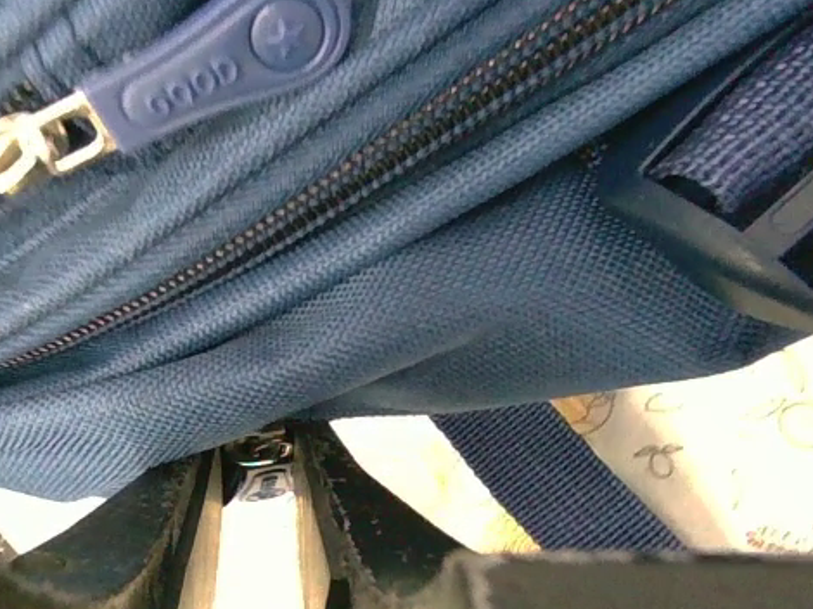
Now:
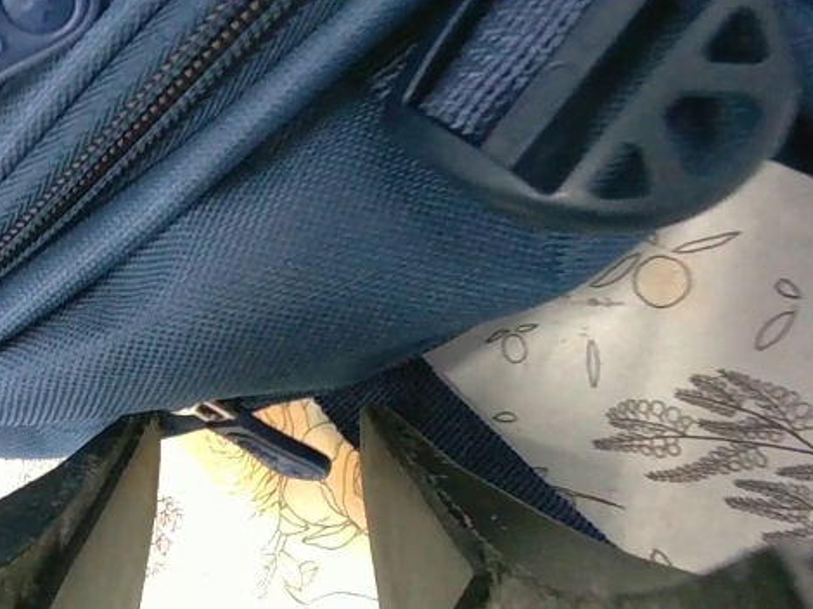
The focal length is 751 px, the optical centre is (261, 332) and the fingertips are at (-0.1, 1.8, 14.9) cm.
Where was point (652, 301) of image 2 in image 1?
[796, 442]
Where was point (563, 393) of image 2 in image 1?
[702, 508]
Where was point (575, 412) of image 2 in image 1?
[714, 526]
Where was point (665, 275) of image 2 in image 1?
[809, 421]
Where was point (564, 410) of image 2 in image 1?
[703, 523]
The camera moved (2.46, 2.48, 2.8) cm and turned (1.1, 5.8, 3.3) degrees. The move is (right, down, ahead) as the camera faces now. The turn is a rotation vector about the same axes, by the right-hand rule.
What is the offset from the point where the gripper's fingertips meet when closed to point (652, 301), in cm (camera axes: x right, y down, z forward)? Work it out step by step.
Same point in image 1: (796, 442)
Lens distortion: small
Without the rotation = (796, 442) rotated by (-1.1, -5.8, -3.3) degrees = (695, 422)
Shift in y = 422 - 301 = 121 px
Pixels from centre = 422 - 332 = 90 px
Depth = (focal length · move down - pixels from centre · move ahead) / shift = (751 · 2.48 - 90 · 2.8) / 121 = (1862.48 - 252) / 121 = 1610.48 / 121 = 13.3 cm
Right of the camera = (x - centre x) · depth / focal length = (652 - 261) · 13.3 / 751 = 6.9 cm
Down from the camera = (y - centre y) · depth / focal length = (301 - 332) · 13.3 / 751 = -0.5 cm
Offset = (right, down, depth) - fingertips = (6.9, -0.5, 13.3) - (-0.1, 1.8, 14.9) = (7.0, -2.3, -1.6) cm
Is that point where the fingertips would close? no
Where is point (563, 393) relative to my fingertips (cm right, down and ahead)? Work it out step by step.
Same point in image 1: (702, 508)
Lens distortion: small
Without the rotation = (702, 508) rotated by (-1.1, -5.8, -3.3) degrees = (616, 491)
Shift in y = 491 - 393 = 98 px
Pixels from centre = 491 - 332 = 159 px
Depth = (focal length · move down - pixels from centre · move ahead) / shift = (751 · 2.48 - 159 · 2.8) / 98 = (1862.48 - 445.2) / 98 = 1417.28 / 98 = 14.5 cm
Right of the camera = (x - centre x) · depth / focal length = (563 - 261) · 14.5 / 751 = 5.8 cm
Down from the camera = (y - centre y) · depth / focal length = (393 - 332) · 14.5 / 751 = 1.2 cm
Offset = (right, down, depth) - fingertips = (5.8, 1.2, 14.5) - (-0.1, 1.8, 14.9) = (5.9, -0.6, -0.4) cm
Is that point where the fingertips would close? no
